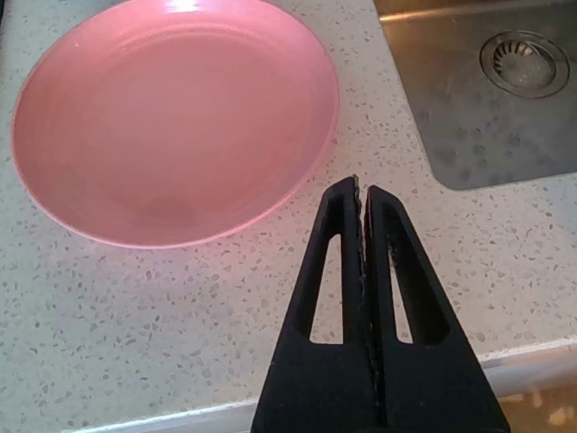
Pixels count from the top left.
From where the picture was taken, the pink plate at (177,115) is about 35 centimeters away.
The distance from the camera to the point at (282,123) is 32 centimeters.
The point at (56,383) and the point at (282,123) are 20 centimeters apart.
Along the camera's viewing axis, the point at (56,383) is 26 centimeters out.
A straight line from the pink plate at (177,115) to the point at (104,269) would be 12 centimeters long.
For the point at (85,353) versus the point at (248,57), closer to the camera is the point at (85,353).
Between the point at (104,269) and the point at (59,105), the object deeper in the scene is the point at (59,105).
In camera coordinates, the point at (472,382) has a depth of 8 centimeters.
